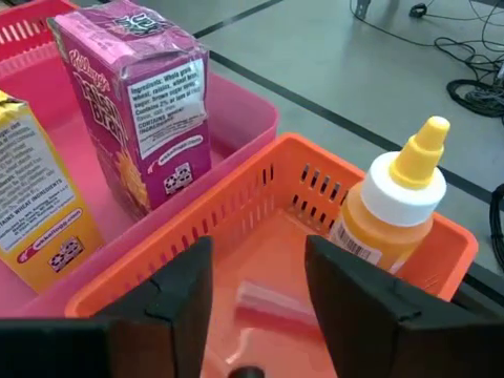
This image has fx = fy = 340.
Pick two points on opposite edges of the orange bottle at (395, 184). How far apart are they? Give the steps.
Physical size ≈ 2.5 cm
Endpoints: (369, 170), (435, 205)
Size in pixels = sqrt((435 - 369)^2 + (205 - 170)^2) = 75 px
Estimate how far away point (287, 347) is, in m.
0.17
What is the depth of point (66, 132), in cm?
28.7
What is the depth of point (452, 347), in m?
0.05
